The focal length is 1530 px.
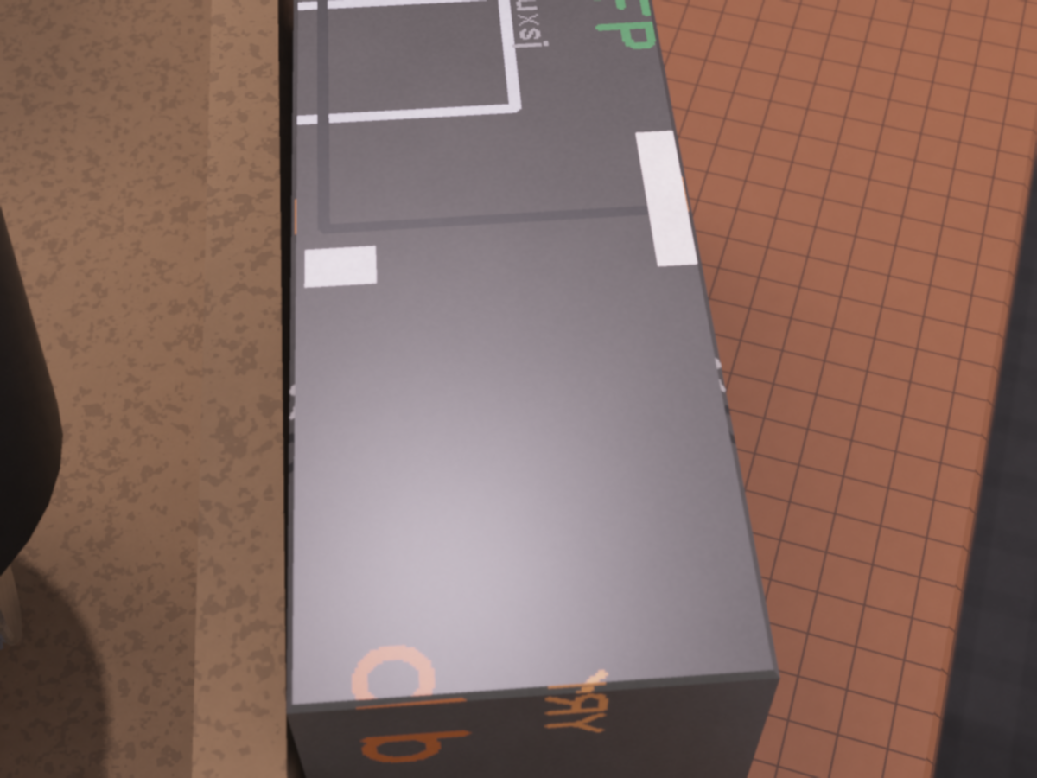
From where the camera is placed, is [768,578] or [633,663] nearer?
[633,663]

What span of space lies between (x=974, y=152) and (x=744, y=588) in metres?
0.205

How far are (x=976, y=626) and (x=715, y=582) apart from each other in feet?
3.578

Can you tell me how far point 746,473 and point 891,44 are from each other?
13.4 cm

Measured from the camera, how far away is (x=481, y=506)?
0.197m

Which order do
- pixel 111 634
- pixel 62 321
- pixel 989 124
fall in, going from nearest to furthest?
pixel 111 634, pixel 62 321, pixel 989 124

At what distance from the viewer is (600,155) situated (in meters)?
0.232

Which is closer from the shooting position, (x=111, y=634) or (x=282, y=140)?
(x=282, y=140)

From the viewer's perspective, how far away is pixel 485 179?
0.229 meters

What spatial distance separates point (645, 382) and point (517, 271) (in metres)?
0.026

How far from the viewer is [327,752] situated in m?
0.192

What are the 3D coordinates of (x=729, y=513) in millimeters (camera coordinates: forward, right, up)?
(196, 27, -16)

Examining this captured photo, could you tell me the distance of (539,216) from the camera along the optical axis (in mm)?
225

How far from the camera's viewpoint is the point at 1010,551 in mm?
1253

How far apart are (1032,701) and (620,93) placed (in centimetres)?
105.1

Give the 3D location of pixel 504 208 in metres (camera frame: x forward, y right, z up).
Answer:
(0.226, -0.002, 0.027)

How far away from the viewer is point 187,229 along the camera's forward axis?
34.0cm

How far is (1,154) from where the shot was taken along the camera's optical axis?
13.90 inches

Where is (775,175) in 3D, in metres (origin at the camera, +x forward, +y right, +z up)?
(0.357, 0.060, 0.050)

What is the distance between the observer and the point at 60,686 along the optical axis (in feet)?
0.910

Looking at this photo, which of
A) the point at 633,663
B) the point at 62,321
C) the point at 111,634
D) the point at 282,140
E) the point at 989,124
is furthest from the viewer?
the point at 989,124

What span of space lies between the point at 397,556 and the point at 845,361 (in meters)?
0.160
